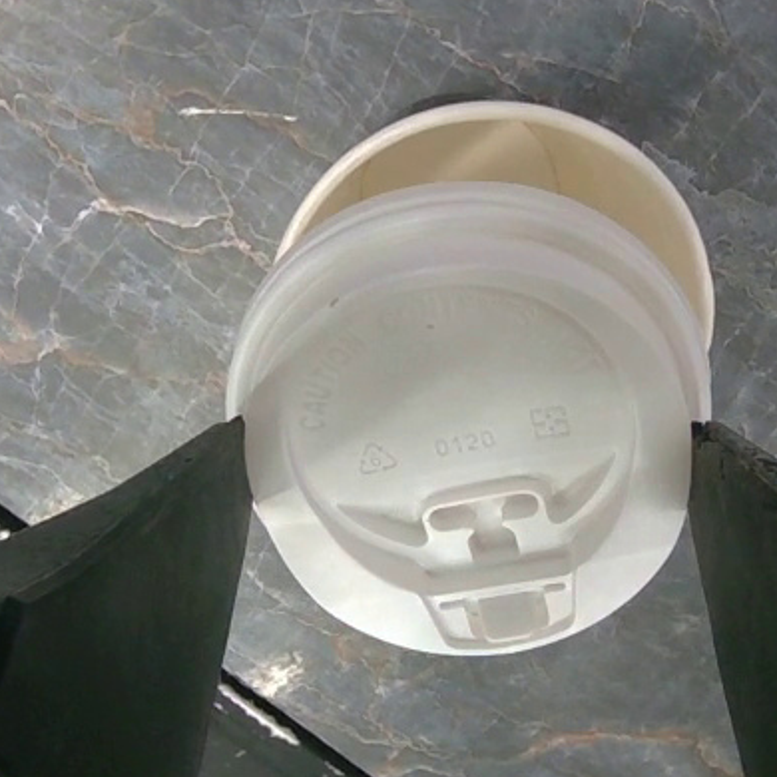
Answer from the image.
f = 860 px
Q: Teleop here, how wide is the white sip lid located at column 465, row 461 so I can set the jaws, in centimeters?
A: 8 centimeters
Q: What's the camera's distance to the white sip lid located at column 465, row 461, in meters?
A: 0.15 meters
